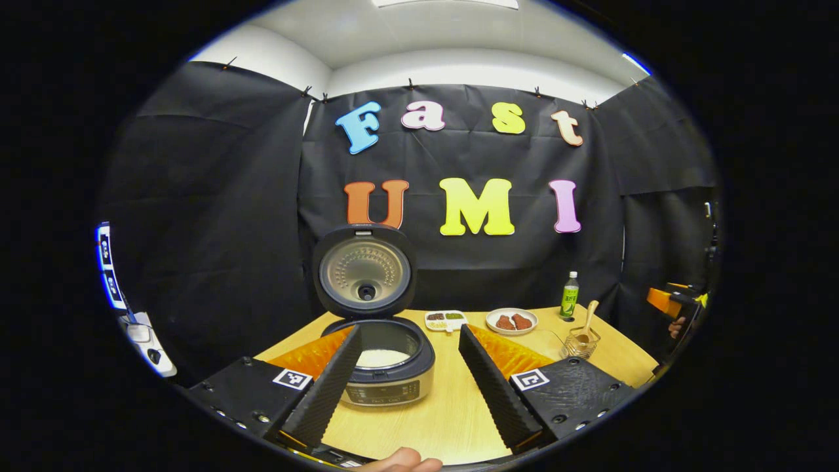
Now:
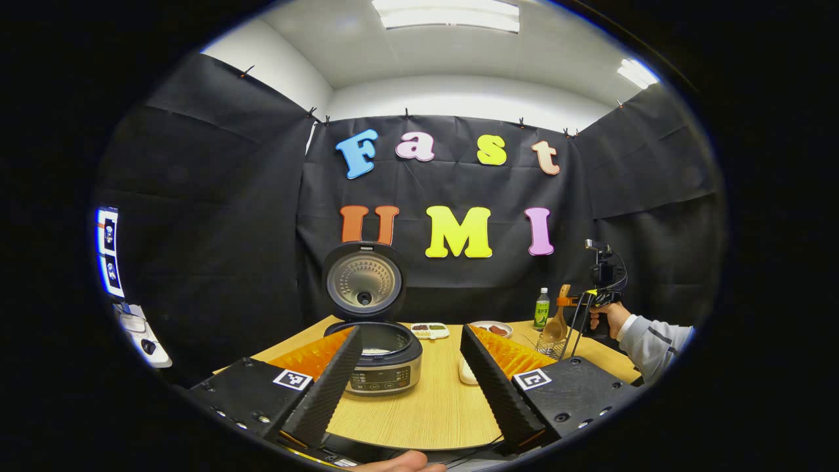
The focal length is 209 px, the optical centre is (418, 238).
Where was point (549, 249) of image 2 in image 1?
[576, 226]
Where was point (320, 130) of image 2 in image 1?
[318, 108]
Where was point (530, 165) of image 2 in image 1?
[551, 135]
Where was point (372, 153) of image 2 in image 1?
[376, 126]
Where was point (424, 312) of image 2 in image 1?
[440, 297]
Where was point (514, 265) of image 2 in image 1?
[539, 244]
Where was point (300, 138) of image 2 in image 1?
[296, 118]
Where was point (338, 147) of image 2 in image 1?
[338, 122]
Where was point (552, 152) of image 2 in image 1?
[573, 122]
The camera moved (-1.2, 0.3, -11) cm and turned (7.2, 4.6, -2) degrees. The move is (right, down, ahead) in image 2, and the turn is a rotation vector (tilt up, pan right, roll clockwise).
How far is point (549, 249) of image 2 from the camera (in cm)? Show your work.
Match in image 1: (576, 226)
Lens distortion: too large to triangulate
Depth ≈ 93.0 cm
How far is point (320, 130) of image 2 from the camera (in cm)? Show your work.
Match in image 1: (318, 108)
Lens distortion: too large to triangulate
Depth ≈ 107.5 cm
